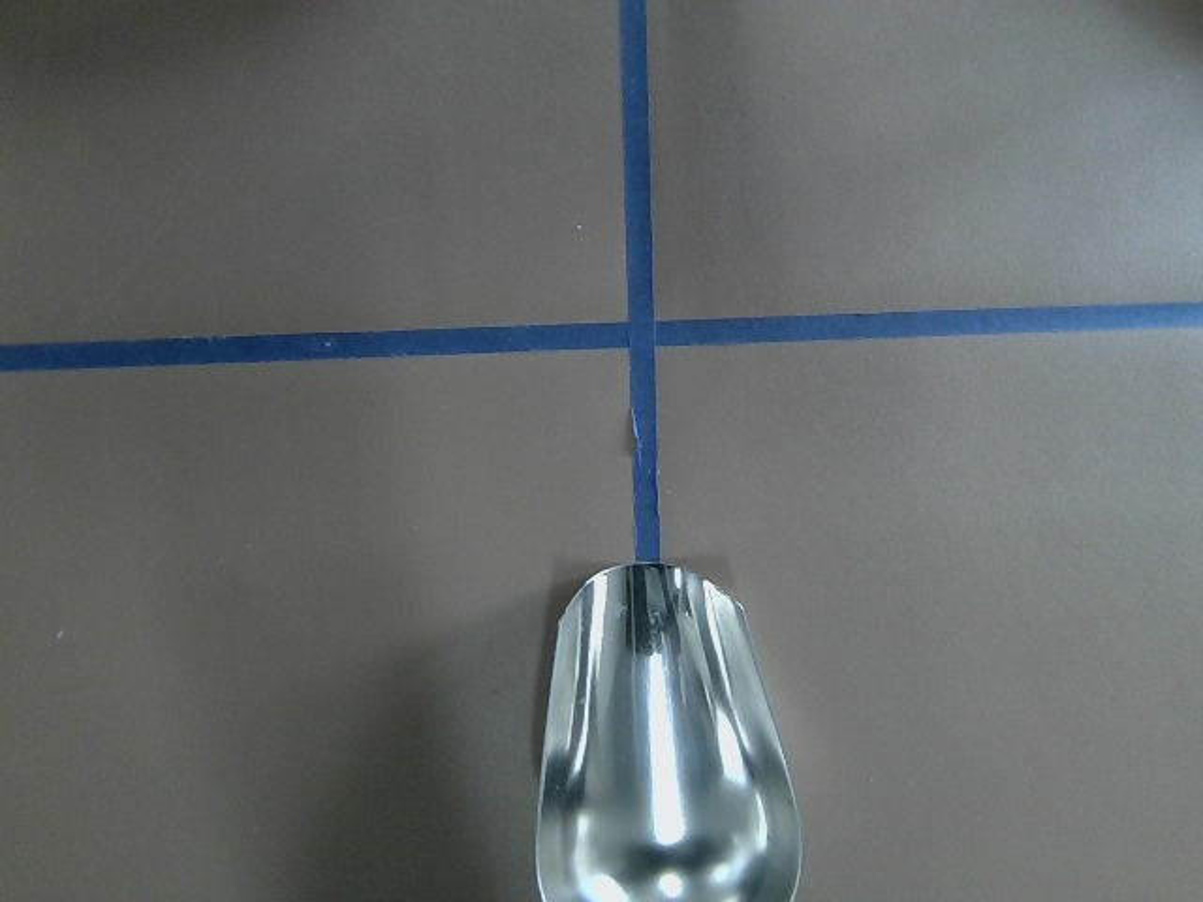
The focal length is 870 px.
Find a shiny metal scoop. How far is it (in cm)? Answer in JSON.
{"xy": [666, 793], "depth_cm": 32.5}
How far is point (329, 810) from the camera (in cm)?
34.2
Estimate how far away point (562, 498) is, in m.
0.34
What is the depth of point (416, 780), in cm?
34.4
